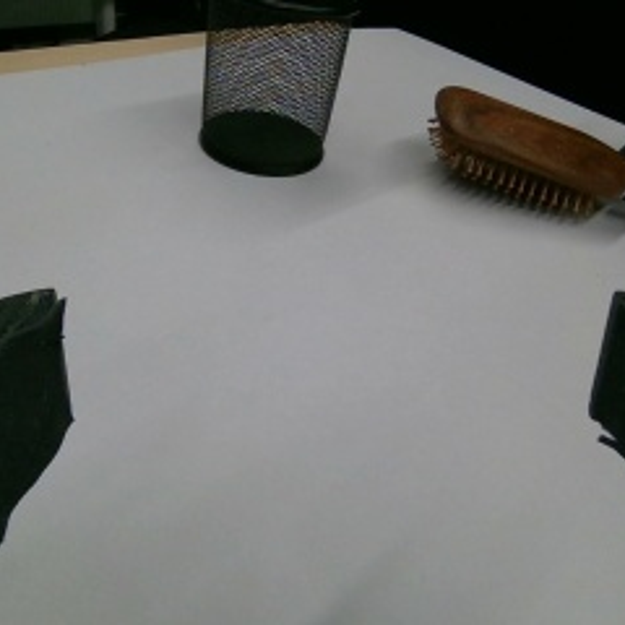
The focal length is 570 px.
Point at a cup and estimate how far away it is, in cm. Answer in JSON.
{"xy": [277, 40], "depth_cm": 29.9}
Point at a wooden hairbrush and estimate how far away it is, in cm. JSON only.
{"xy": [535, 160], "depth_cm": 33.4}
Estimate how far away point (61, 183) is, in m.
0.310
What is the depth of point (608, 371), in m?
0.088
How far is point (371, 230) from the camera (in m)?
0.324
